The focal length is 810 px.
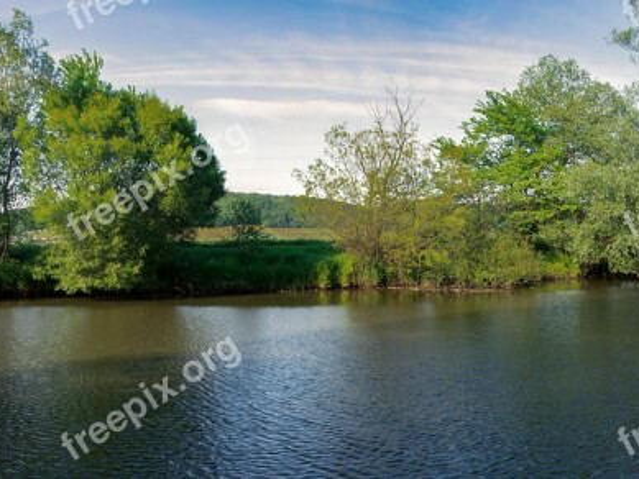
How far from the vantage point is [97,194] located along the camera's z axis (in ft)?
105

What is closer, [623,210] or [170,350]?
[170,350]

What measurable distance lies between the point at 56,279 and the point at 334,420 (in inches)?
962

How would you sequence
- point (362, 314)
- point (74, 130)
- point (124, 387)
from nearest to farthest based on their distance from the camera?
1. point (124, 387)
2. point (362, 314)
3. point (74, 130)

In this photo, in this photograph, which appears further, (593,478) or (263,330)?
(263,330)

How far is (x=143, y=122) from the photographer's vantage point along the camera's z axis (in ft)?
111

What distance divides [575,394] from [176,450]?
24.0 ft

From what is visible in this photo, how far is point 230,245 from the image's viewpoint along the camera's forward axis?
4315 cm

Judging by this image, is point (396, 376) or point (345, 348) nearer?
point (396, 376)

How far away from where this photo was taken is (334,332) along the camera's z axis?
22981mm

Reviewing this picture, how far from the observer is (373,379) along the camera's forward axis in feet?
52.4

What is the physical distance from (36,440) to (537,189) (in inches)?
1446

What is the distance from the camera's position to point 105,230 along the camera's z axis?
32.3 metres

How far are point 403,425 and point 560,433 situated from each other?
217cm

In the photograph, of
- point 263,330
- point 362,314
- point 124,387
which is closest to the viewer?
point 124,387

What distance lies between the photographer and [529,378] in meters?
16.2

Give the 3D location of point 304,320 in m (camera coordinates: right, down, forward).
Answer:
(-0.50, 2.56, 25.82)

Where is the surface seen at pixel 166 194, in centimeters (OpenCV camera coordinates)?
(-641, -190, 3367)

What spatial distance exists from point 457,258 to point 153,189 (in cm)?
1369

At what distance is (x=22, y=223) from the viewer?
35.2 meters

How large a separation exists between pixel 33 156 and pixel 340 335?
58.5 ft

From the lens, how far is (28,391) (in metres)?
14.5

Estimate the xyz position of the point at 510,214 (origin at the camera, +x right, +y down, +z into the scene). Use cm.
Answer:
(919, -125, 4176)
